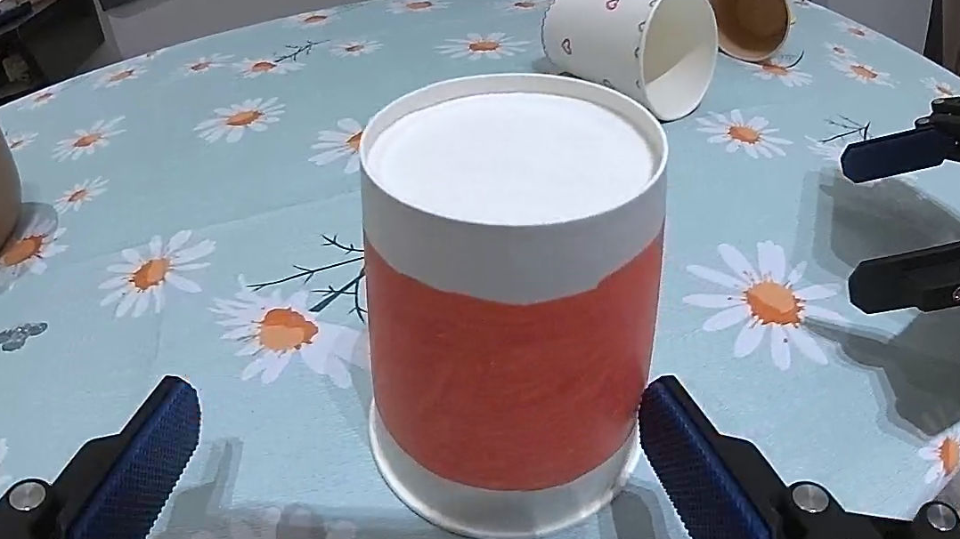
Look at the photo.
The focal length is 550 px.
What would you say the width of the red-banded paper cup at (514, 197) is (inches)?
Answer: 2.2 inches
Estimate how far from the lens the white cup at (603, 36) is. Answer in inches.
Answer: 10.6 inches
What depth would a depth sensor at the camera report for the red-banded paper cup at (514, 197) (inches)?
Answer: 3.4 inches
